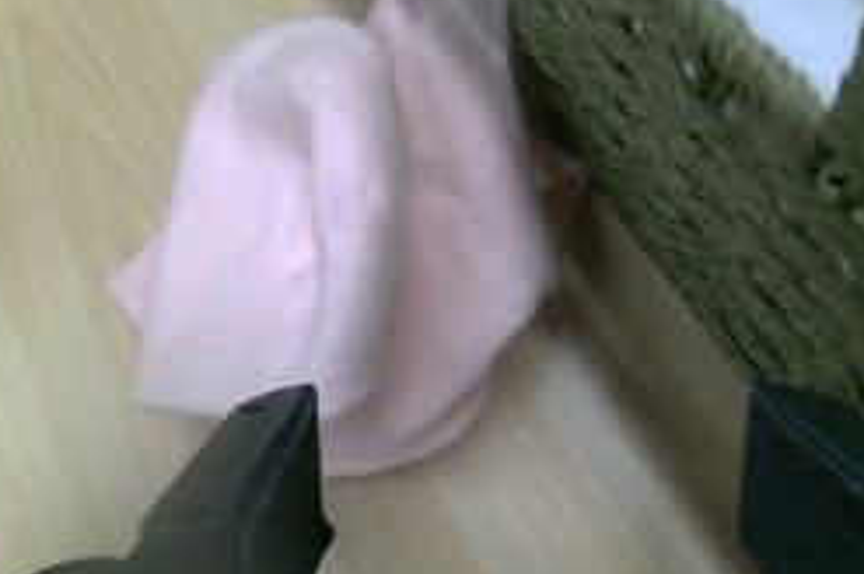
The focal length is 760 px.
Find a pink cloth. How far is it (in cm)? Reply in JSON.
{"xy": [344, 271], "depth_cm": 13.1}
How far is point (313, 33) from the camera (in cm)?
15.1
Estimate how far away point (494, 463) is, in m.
0.160
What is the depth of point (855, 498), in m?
0.073
